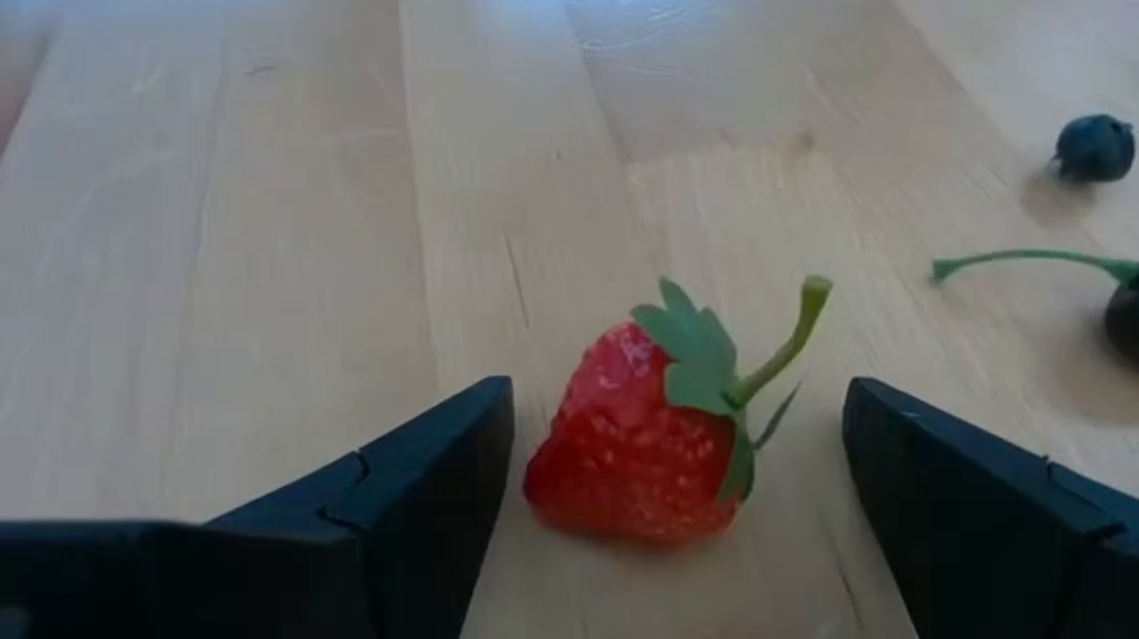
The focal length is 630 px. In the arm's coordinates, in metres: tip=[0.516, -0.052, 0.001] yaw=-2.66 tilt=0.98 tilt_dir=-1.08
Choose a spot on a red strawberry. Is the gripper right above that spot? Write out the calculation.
Red strawberry: pixel (649, 440)
Going straight down, the gripper lands at: (683, 405)
Offset right in the picture ≈ -0.006 m
Offset up in the picture ≈ -0.012 m
Picture right, in the arm's axes = (cos(yaw), sin(yaw)) = (cos(-2.66), sin(-2.66)) = (-0.886, -0.463)
Picture up, in the arm's axes = (-sin(yaw), cos(yaw)) = (0.463, -0.886)
Move = offset right * picture right + offset up * picture up = -0.006 * (-0.886, -0.463) + (-0.012) * (0.463, -0.886) = (0.000, 0.013) m
New position = tip + move = (0.516, -0.052) + (0.000, 0.013) = (0.516, -0.039) m
Length of the move = sqrt(0.000^2 + 0.013^2) = 0.013 m
Lined up (within 0.02 m)? 0.013 < 0.02, so yes
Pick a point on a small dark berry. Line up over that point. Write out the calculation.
Small dark berry: pixel (1095, 146)
Going straight down, the gripper lands at: (683, 405)
Offset right in the picture ≈ 0.095 m
Offset up in the picture ≈ 0.058 m
Picture right, in the arm's axes = (cos(yaw), sin(yaw)) = (cos(-2.66), sin(-2.66)) = (-0.886, -0.463)
Picture up, in the arm's axes = (-sin(yaw), cos(yaw)) = (0.463, -0.886)
Move = offset right * picture right + offset up * picture up = 0.095 * (-0.886, -0.463) + 0.058 * (0.463, -0.886) = (-0.057, -0.095) m
New position = tip + move = (0.516, -0.052) + (-0.057, -0.095) = (0.459, -0.147) m
Length of the move = sqrt((-0.057)^2 + (-0.095)^2) = 0.111 m
Lined up before the move (within 0.02 m)? 0.111 >= 0.02, so no
